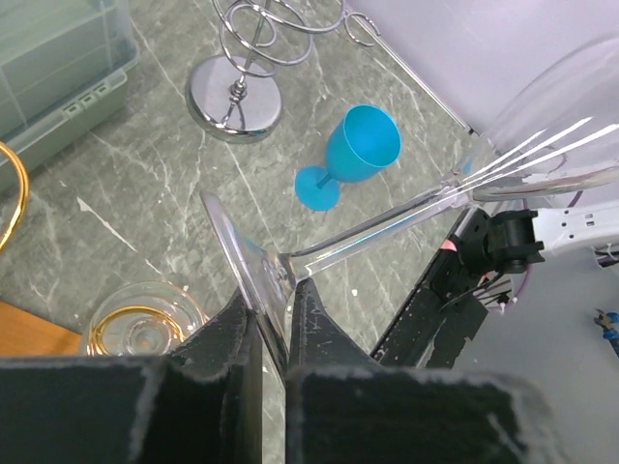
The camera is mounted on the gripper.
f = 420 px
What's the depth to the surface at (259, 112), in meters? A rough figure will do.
0.64
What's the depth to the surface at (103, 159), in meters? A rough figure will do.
0.54
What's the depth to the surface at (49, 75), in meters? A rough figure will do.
0.39
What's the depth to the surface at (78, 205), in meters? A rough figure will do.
0.51
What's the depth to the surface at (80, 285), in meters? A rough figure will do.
0.49
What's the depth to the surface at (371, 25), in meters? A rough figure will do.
0.81
